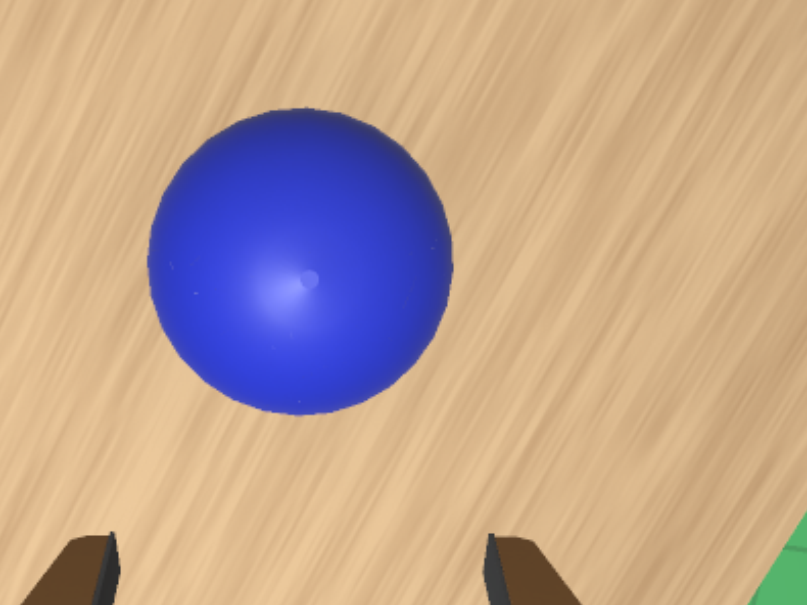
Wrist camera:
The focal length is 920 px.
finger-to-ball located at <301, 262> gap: 0.077 meters
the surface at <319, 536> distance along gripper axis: 0.107 meters
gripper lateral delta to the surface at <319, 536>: right 0.005 meters
